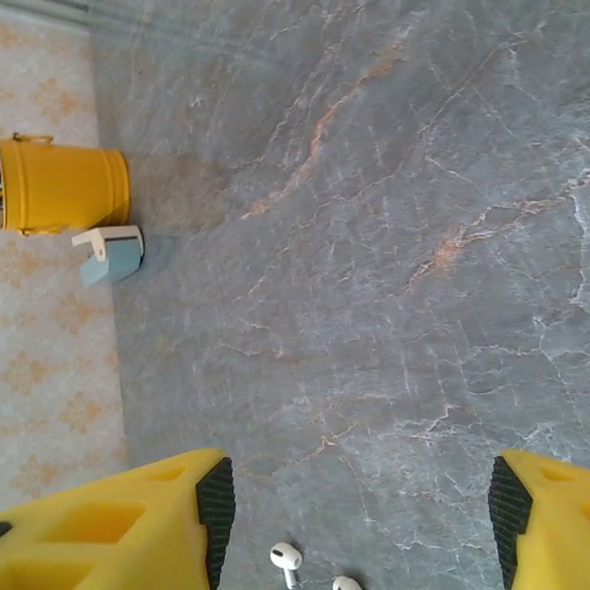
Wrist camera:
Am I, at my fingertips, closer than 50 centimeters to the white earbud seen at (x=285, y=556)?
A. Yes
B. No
A. Yes
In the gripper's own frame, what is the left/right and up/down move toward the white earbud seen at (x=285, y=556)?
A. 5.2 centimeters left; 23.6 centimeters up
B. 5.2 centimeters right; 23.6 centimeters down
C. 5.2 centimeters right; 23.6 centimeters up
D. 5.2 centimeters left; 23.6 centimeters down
D. 5.2 centimeters left; 23.6 centimeters down
